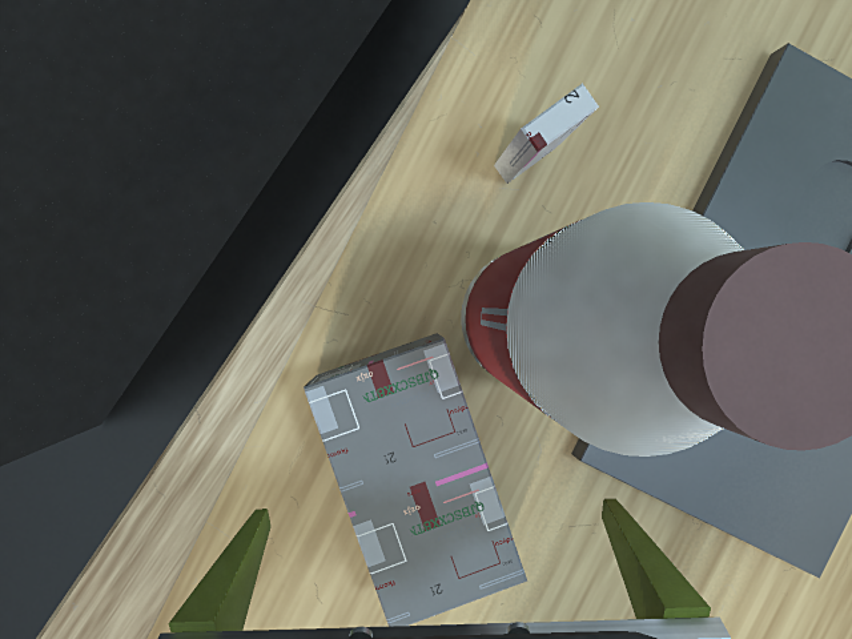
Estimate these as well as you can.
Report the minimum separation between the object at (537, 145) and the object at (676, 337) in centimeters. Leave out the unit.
3
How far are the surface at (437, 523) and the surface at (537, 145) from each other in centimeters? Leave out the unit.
14
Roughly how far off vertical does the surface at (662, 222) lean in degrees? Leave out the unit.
27
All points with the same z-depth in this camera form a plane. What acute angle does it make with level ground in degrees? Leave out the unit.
4
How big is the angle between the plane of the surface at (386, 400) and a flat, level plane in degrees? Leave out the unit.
0
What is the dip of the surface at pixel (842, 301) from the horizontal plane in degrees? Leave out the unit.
0
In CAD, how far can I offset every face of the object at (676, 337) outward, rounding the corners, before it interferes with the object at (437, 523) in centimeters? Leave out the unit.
1
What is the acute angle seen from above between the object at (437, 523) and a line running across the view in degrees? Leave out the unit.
71
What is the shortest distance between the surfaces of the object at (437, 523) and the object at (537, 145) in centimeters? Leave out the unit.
7
